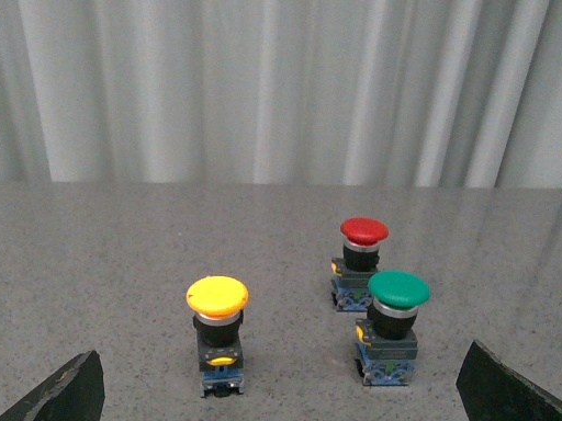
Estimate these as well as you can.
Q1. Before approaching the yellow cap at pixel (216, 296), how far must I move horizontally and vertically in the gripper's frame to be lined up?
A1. The gripper should go 2.0 cm to the left and 8.0 cm down.

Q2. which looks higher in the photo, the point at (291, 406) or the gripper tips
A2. In the photo, the gripper tips appear higher than the point at (291, 406).

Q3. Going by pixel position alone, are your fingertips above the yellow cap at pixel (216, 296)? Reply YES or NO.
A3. NO.

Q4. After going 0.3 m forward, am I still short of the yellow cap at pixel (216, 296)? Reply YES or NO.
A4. NO.

